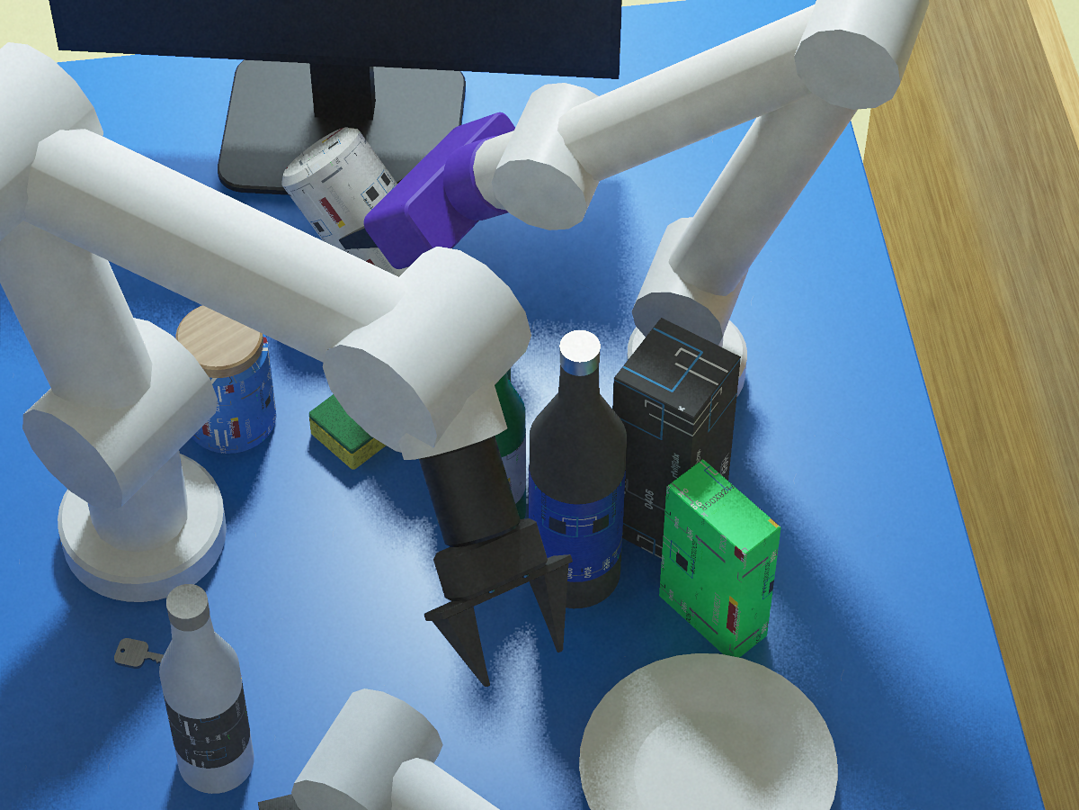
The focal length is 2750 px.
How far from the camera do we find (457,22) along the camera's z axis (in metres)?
2.44

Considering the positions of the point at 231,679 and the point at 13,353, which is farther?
the point at 13,353

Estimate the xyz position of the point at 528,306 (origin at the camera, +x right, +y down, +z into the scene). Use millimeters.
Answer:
(-10, -88, 2448)

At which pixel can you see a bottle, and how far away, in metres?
(580, 475), 2.108 metres

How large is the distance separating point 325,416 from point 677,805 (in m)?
0.46

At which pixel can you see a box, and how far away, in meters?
(718, 560), 2.140 meters

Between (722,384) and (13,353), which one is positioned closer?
(722,384)

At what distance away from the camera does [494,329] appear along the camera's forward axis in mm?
1968

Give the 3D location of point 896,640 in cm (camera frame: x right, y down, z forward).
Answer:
(29.1, 19.2, 224.0)

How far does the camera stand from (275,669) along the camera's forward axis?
7.290ft

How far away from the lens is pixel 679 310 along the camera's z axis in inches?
89.27

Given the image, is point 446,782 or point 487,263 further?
point 487,263

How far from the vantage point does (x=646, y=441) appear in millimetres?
2172

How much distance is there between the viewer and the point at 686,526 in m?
2.15

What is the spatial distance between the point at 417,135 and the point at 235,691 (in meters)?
0.69

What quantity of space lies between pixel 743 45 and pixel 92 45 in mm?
724

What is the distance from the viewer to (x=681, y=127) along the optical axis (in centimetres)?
208.1

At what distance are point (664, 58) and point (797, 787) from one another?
2.622 ft

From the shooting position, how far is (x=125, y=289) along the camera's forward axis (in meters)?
2.46
